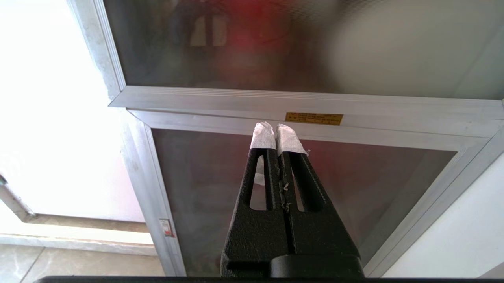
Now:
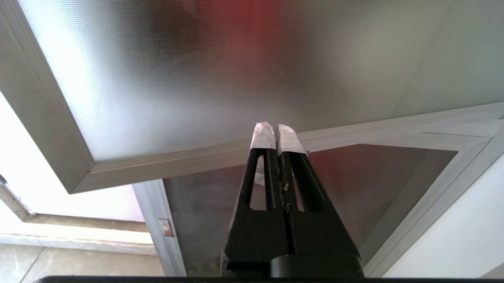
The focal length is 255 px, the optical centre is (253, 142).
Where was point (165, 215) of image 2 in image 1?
[165, 215]
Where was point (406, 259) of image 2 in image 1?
[406, 259]
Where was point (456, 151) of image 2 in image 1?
[456, 152]
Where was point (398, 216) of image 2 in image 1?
[398, 216]
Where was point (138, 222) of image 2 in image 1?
[138, 222]
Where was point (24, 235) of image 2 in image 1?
[24, 235]
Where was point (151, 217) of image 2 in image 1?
[151, 217]
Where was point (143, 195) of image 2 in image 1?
[143, 194]
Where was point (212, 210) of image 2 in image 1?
[212, 210]
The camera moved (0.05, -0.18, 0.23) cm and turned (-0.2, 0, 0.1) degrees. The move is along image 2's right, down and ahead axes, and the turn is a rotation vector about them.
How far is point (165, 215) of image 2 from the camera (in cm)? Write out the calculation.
Same point in image 1: (165, 215)
Lens distortion: small
Without the rotation = (165, 215) rotated by (0.2, 0, -0.1) degrees = (165, 214)
Disparity in y = 214 - 215 = -1 px, too small to triangulate
Depth by eye ≈ 61.5 cm
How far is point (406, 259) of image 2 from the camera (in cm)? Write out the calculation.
Same point in image 1: (406, 259)
Lens distortion: small
Without the rotation = (406, 259) rotated by (0.2, 0, -0.1) degrees = (406, 258)
Disparity in y = 258 - 259 = -1 px, too small to triangulate
Depth by eye ≈ 65.6 cm
